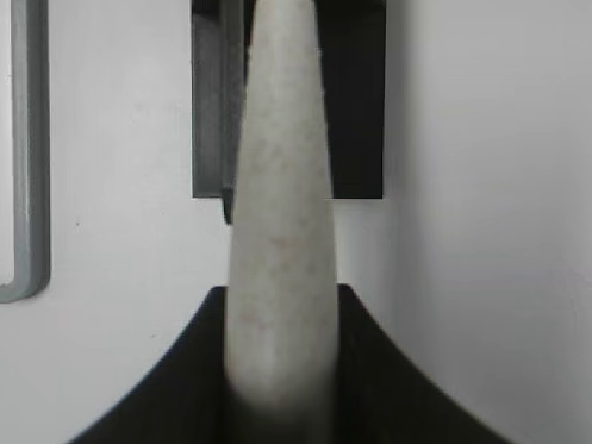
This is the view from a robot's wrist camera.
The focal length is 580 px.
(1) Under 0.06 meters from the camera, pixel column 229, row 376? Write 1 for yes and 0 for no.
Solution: 0
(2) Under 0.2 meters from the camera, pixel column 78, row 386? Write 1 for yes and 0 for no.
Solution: 0
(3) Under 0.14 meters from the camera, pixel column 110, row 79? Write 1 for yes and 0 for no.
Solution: 0
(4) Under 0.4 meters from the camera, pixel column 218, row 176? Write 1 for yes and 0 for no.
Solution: 1
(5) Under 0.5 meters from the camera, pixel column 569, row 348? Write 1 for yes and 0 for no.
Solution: 1
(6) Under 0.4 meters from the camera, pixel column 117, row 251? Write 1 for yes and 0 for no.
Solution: 1
